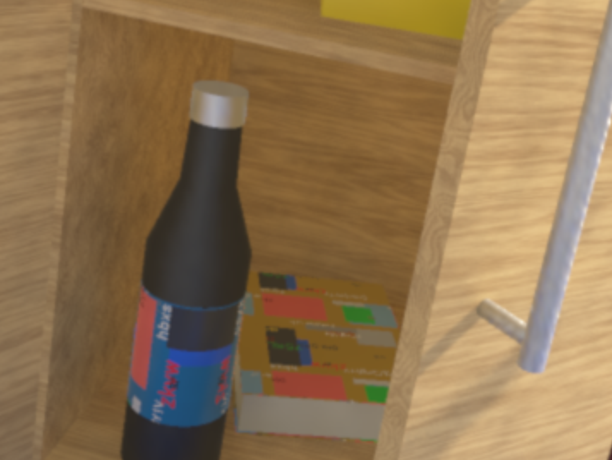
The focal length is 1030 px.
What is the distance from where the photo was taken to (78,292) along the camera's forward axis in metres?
0.60

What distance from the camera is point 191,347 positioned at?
1.896 feet

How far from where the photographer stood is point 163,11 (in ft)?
1.65

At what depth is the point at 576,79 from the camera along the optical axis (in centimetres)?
39.4

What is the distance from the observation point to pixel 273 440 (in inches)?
26.34

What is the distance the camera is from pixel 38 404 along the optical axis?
59.6 centimetres

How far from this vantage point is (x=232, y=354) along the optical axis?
0.60m

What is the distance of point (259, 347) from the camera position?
0.71m
